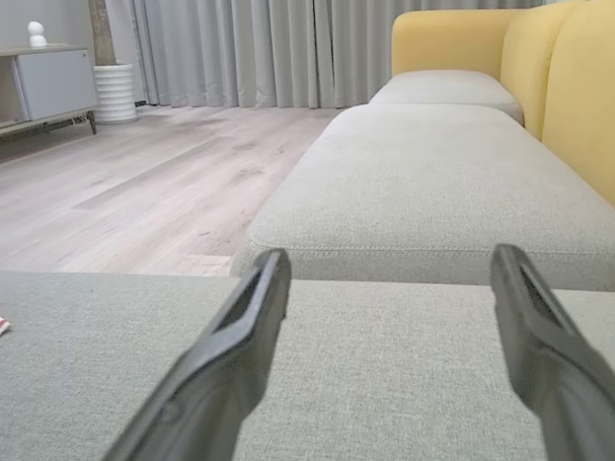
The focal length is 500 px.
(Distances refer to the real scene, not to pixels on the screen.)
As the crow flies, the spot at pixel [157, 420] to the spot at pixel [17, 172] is 2637 millimeters.
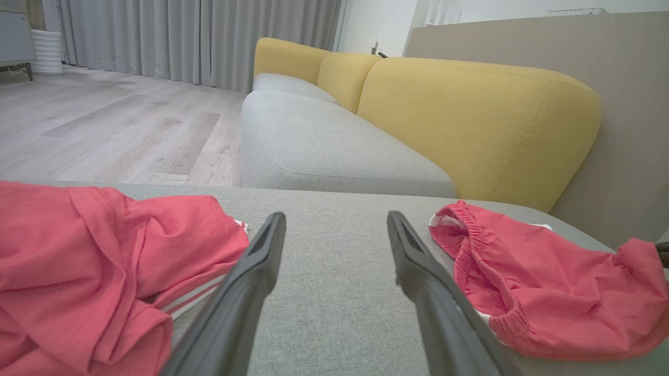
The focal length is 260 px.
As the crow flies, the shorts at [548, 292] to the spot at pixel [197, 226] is 296 millimeters.
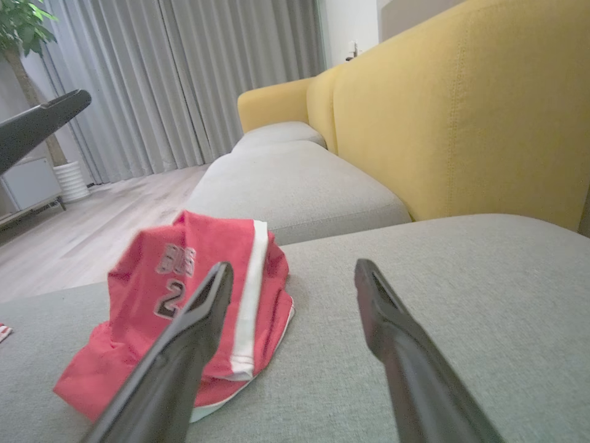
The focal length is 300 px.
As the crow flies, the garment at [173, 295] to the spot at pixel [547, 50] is 636 millimeters.
